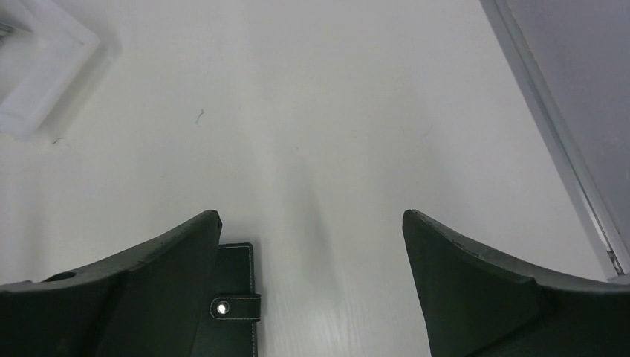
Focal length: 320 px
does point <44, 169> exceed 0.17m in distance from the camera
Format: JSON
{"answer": true}
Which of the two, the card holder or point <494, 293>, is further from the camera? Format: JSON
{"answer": "card holder"}
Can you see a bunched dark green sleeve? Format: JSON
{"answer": false}
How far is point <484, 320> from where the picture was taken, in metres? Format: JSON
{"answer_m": 0.079}
